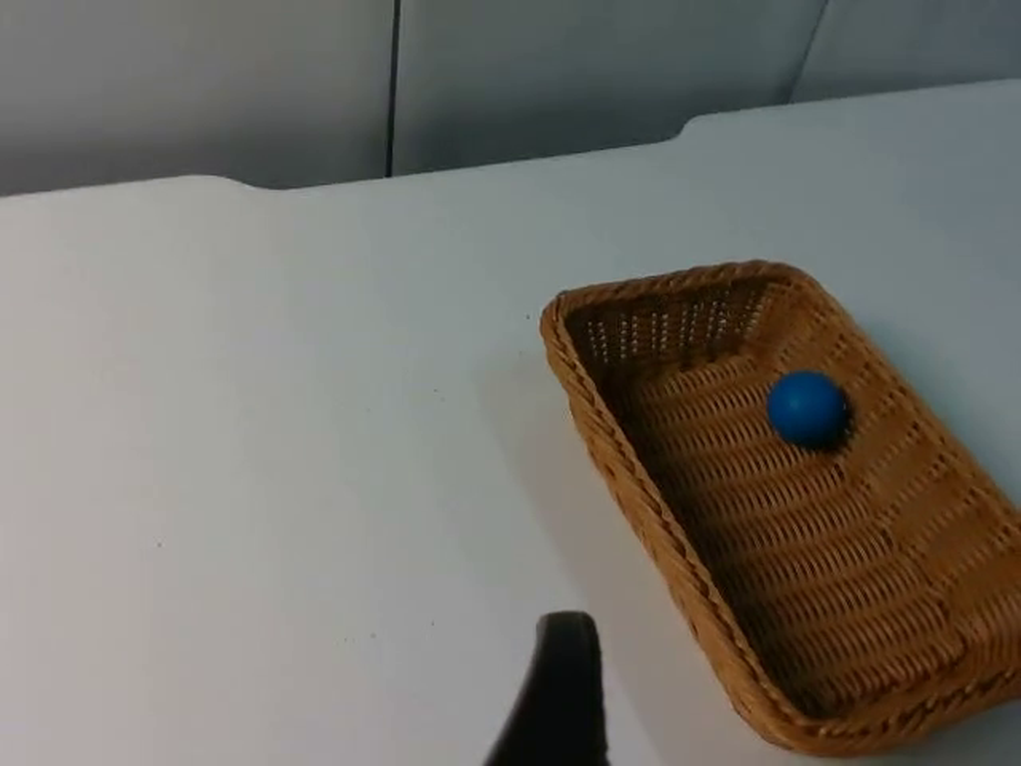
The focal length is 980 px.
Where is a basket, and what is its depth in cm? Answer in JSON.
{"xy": [648, 509], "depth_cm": 49.2}
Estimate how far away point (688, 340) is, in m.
0.636
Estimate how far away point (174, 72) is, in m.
0.681
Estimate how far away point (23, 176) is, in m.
0.700
